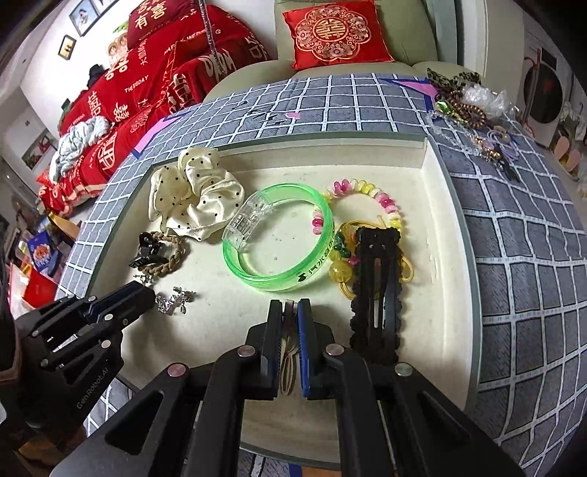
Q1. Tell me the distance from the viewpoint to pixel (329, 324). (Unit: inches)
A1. Close to 4.9 in.

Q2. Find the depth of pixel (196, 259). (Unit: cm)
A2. That's 17.1 cm.

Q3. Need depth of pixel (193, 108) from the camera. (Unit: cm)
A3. Somewhere near 40.0 cm.

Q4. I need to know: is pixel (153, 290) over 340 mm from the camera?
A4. Nope.

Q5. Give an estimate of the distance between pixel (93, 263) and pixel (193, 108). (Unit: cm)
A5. 38.3 cm

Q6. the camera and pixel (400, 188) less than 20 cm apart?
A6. Yep.

